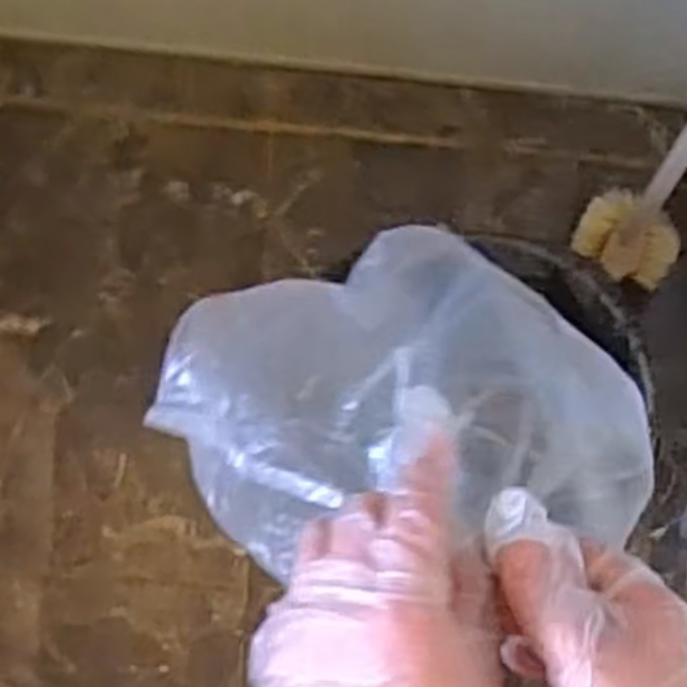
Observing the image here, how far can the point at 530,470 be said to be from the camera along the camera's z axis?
0.469 m

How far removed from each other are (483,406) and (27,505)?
65.6 centimetres

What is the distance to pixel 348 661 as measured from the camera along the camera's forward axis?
1.260ft

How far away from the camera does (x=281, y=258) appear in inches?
39.60

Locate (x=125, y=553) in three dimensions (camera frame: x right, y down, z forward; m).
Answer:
(-0.194, 0.190, 1.001)

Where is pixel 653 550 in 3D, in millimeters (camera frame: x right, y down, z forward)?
(278, 184, 954)

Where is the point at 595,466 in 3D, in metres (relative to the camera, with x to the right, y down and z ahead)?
(0.125, 0.060, 0.538)

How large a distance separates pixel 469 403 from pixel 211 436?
0.141 metres

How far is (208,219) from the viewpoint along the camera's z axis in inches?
39.41

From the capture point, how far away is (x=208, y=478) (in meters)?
0.550

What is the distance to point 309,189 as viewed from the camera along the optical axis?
3.253 ft

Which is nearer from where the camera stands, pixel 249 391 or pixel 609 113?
pixel 249 391

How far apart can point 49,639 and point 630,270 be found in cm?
60.5

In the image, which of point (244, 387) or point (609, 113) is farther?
point (609, 113)

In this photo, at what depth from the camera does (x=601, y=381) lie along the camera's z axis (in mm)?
541

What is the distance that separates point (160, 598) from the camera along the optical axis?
100.1 cm

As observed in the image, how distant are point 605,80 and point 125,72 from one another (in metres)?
0.403

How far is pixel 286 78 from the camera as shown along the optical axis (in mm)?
976

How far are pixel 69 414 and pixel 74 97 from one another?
0.265 meters

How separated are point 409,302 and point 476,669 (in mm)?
186
